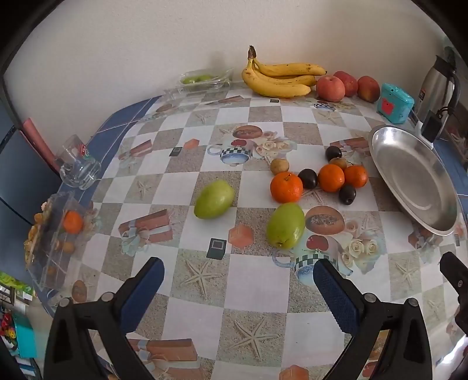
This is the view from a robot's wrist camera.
the green fruit at pixel [215, 198] maximum length (cm): 5
width of the green fruit at pixel [215, 198] in scene (cm): 4
depth of the orange at pixel [286, 185] (cm): 20
